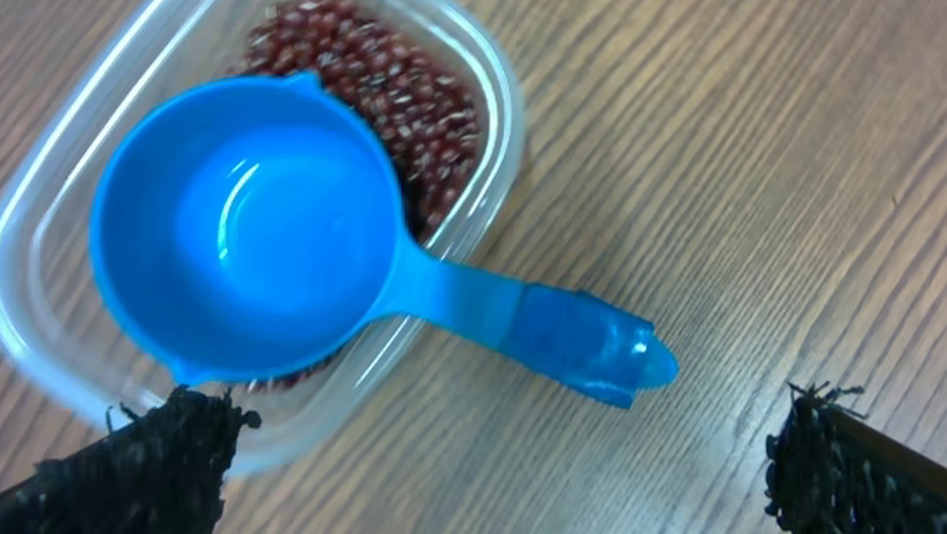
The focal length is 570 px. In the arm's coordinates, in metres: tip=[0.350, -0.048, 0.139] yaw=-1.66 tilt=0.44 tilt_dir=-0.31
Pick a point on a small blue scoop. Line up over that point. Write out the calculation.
Small blue scoop: at (256, 249)
Spot straight below the gripper: (487, 341)
Offset right in the picture ≈ -0.081 m
Offset up in the picture ≈ 0.022 m
Picture right, in the arm's axes = (cos(yaw), sin(yaw)) = (cos(-1.66), sin(-1.66)) = (-0.089, -0.996)
Picture up, in the arm's axes = (-sin(yaw), cos(yaw)) = (0.996, -0.089)
Move = offset right × picture right + offset up × picture up = -0.081 × (-0.089, -0.996) + 0.022 × (0.996, -0.089) = (0.029, 0.079) m
Goal = tip + move = (0.350, -0.048) + (0.029, 0.079) = (0.379, 0.031) m
Distance to move = √(0.029² + 0.079²) = 0.084 m
Lined up to begin with (within 0.02 m)? 0.084 ≥ 0.02, so no
